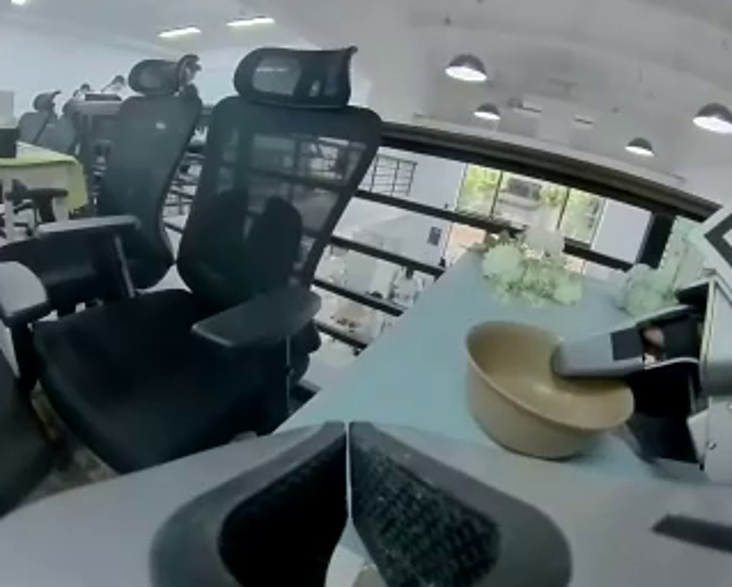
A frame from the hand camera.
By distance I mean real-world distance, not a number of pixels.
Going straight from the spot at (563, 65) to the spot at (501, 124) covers 161 cm.
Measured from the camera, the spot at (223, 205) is 82 cm away.
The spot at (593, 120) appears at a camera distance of 518 cm.
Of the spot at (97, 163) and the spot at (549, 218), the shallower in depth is the spot at (97, 163).
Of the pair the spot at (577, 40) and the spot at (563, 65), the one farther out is the spot at (563, 65).
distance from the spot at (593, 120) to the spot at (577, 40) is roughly 193 cm
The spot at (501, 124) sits 579 cm from the camera.
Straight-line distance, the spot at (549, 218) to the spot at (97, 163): 661 cm.
